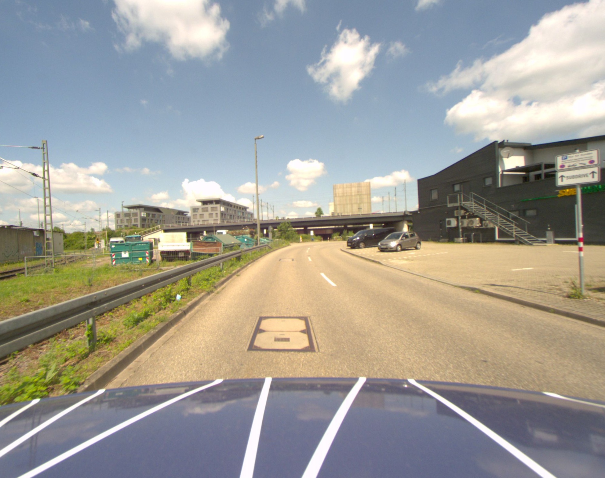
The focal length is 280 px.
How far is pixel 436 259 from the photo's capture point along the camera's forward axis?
57.5 ft

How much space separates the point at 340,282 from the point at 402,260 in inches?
349

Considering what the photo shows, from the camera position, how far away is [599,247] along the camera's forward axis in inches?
793

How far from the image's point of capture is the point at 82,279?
11.8 m

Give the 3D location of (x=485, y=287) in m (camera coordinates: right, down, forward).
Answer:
(5.43, 1.50, 9.21)

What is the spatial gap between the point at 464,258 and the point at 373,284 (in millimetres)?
10283

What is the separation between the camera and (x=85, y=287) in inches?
393

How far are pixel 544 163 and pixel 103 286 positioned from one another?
33.9 m

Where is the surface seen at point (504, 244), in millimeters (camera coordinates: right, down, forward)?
(16571, 490, 25654)

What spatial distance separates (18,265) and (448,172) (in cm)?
4243

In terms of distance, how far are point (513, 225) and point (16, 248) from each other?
150ft

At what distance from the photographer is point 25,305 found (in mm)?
7212

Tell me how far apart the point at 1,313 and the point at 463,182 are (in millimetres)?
33412

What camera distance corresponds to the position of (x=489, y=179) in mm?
26715

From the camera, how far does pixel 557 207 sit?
22.1 metres

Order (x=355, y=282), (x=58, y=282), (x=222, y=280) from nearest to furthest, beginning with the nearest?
(x=222, y=280) → (x=355, y=282) → (x=58, y=282)

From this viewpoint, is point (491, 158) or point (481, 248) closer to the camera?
point (481, 248)

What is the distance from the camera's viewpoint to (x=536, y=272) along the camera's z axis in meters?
11.7

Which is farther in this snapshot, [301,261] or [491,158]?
[491,158]

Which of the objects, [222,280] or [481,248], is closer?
[222,280]

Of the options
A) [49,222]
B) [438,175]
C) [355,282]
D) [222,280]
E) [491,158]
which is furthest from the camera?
[438,175]

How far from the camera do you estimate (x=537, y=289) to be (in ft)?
27.9

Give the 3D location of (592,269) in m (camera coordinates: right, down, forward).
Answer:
(10.65, 1.15, 11.84)
